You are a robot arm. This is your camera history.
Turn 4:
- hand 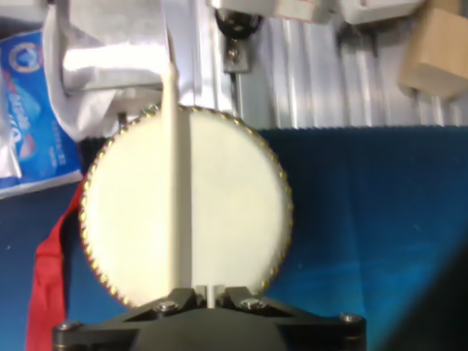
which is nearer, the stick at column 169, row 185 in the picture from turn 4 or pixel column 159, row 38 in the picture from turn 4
stick at column 169, row 185 in the picture from turn 4
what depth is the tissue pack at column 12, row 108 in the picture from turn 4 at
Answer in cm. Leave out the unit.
38.8
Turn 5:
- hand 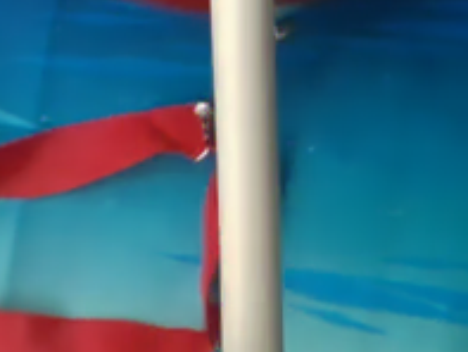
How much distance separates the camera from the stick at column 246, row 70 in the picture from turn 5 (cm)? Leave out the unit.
15.4
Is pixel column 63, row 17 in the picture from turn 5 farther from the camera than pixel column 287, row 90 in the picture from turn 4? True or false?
false
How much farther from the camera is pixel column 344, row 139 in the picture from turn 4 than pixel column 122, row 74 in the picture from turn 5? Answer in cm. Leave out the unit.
6.5
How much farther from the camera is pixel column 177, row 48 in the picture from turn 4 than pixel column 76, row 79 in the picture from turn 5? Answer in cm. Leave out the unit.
6.2
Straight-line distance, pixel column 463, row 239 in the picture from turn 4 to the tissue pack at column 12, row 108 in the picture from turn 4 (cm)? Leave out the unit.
46.0
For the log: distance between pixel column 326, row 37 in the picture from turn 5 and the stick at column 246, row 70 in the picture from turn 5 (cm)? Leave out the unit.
25.8
